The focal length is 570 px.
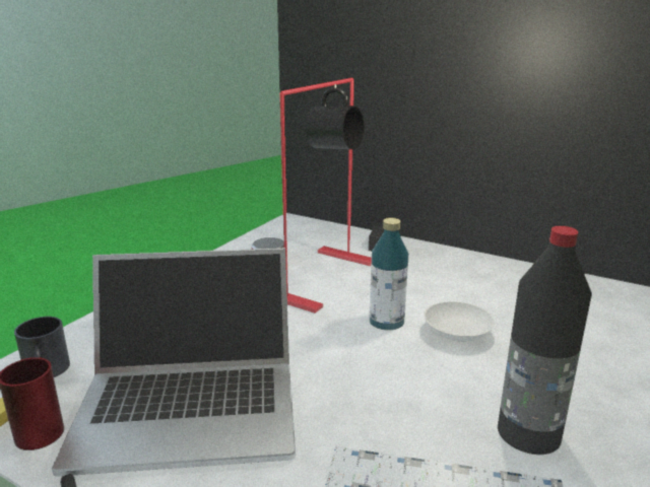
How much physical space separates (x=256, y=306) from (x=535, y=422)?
0.460 m

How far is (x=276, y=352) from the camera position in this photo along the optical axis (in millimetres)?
946

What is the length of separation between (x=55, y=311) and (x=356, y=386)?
1.993 metres

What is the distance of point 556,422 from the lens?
75.2 centimetres

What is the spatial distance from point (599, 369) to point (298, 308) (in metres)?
0.557

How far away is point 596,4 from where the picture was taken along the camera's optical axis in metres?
1.116

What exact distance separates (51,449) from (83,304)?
1896 millimetres

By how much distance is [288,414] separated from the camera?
0.828 m

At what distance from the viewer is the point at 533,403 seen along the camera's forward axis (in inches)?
29.22

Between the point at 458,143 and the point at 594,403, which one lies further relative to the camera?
the point at 458,143

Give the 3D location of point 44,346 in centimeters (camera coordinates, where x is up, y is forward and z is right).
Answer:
(-16.4, 90.2, -44.8)

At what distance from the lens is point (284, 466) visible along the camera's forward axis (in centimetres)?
75.0

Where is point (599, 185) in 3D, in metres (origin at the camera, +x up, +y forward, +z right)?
(0.126, 1.222, 0.594)

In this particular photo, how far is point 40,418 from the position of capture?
76.3 centimetres

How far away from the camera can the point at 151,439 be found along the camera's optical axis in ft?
2.552

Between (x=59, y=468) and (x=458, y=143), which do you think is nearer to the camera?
(x=59, y=468)

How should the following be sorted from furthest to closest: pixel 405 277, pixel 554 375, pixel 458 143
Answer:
pixel 458 143 > pixel 405 277 > pixel 554 375

